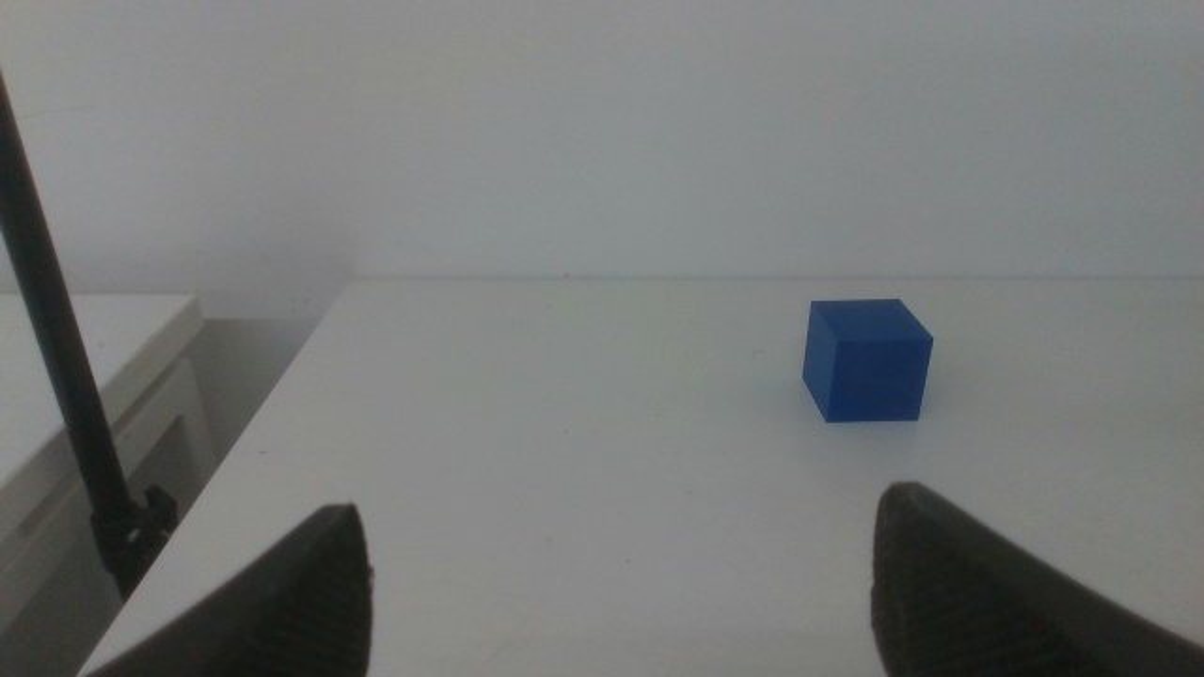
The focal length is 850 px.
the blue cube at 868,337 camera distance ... 17.5 inches
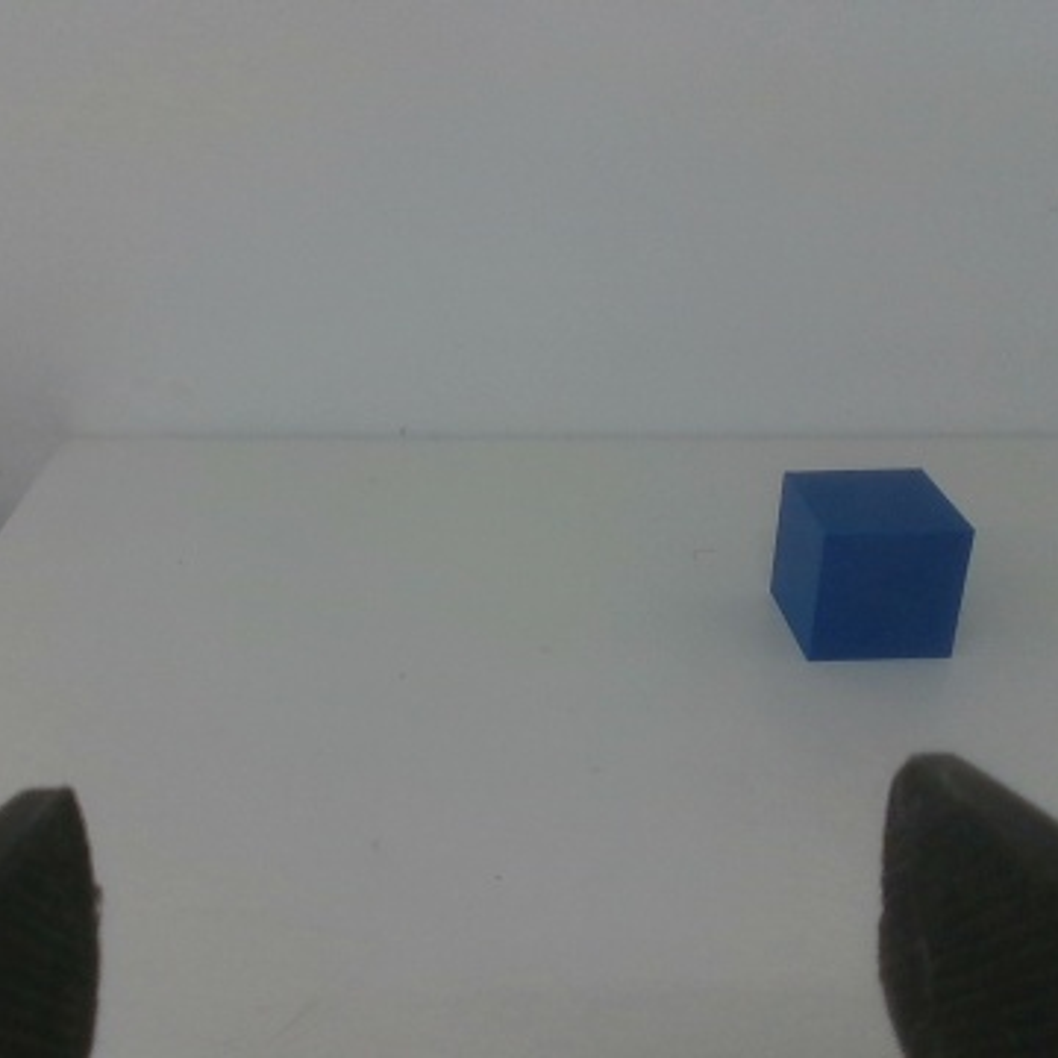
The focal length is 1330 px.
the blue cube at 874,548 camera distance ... 17.4 inches
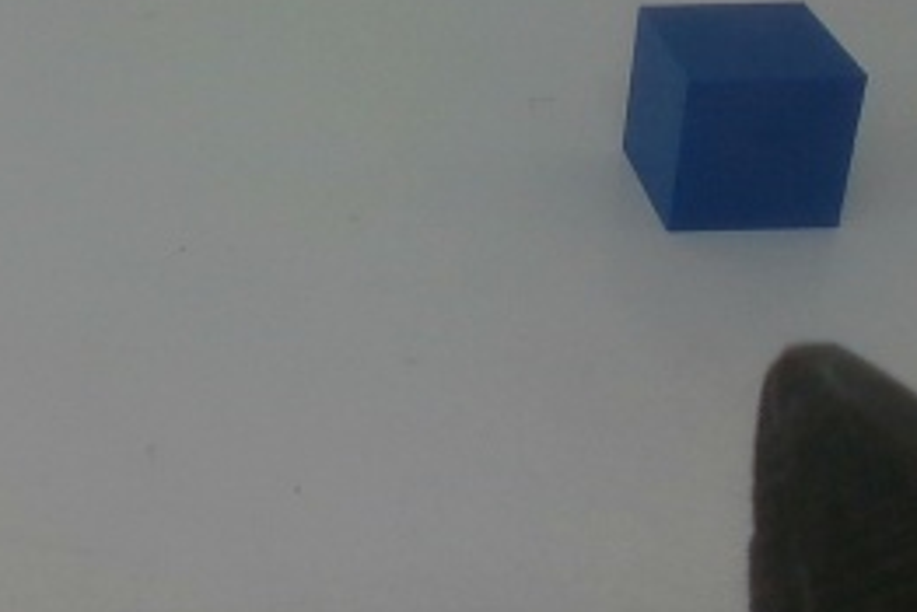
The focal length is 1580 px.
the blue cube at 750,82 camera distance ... 17.4 inches
